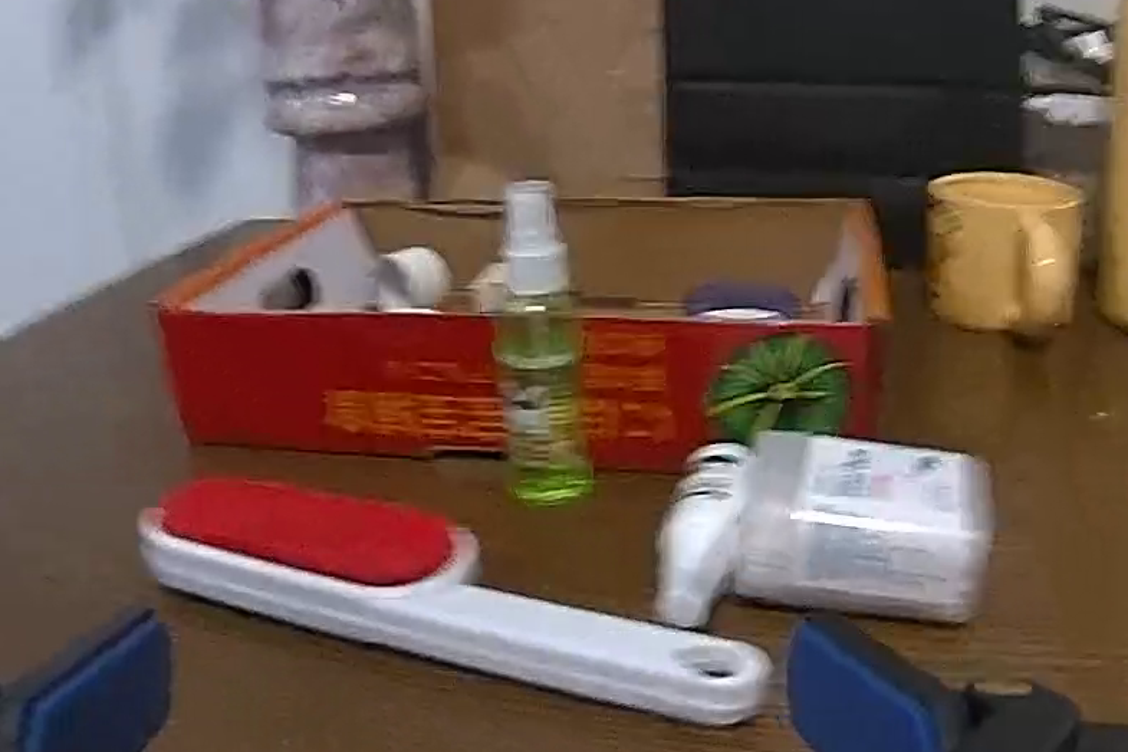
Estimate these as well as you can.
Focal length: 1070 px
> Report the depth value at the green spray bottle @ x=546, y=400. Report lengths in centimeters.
41.2
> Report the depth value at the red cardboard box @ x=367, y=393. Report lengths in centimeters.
47.6
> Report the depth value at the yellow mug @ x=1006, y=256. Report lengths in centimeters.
55.8
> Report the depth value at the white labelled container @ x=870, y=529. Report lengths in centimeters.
32.6
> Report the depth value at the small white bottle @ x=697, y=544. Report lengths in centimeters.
34.7
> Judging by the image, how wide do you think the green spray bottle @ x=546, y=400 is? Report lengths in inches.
1.3
